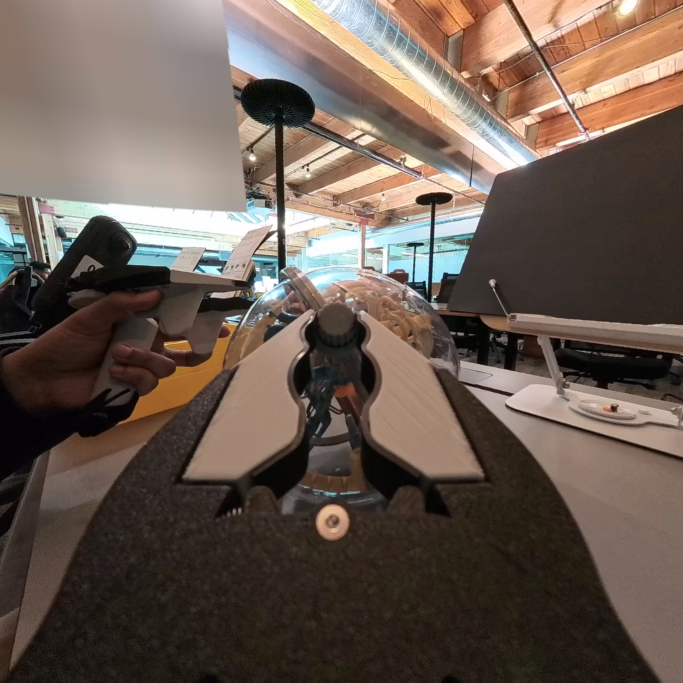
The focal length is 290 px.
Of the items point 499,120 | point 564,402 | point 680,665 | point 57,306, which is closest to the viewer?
point 680,665

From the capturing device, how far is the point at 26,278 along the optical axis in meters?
1.703

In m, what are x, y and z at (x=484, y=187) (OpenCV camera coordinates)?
(2.228, -2.406, 4.471)

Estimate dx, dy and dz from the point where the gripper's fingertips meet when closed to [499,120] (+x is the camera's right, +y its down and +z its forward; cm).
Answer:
(177.4, -246.8, 307.0)

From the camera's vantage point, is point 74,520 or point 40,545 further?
point 74,520

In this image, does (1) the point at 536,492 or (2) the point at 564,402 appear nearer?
(1) the point at 536,492

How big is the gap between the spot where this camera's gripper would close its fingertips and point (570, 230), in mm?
445

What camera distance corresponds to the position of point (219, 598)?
4.3 centimetres

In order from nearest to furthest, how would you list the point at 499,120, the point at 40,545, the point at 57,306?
the point at 40,545, the point at 57,306, the point at 499,120

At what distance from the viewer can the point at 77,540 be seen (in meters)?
0.209

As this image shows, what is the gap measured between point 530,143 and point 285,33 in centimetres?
432.1

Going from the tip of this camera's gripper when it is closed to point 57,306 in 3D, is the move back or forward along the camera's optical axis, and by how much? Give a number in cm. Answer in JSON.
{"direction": "forward", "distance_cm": 10.2}

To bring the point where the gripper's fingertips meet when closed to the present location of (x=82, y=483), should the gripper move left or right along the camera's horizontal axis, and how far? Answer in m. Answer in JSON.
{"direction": "left", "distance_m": 0.244}

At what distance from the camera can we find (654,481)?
280 millimetres

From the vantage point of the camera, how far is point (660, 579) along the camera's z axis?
0.184m

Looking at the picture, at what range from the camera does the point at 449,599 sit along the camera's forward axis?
1.70 inches

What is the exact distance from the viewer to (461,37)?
114.53 inches

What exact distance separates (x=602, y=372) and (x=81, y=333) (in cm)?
232.4

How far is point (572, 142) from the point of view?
4.653 metres

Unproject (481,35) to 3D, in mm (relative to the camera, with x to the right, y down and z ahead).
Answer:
(1362, -2967, 2781)

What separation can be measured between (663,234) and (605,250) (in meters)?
0.050

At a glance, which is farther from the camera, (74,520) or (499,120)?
(499,120)

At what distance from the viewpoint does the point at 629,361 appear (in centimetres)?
162.7

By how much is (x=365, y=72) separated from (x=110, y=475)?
144.64 inches

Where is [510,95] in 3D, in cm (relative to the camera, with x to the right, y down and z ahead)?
(219.3, -318.5, 371.6)

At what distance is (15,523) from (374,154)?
533.1cm

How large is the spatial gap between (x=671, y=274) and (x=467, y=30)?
406.2 centimetres
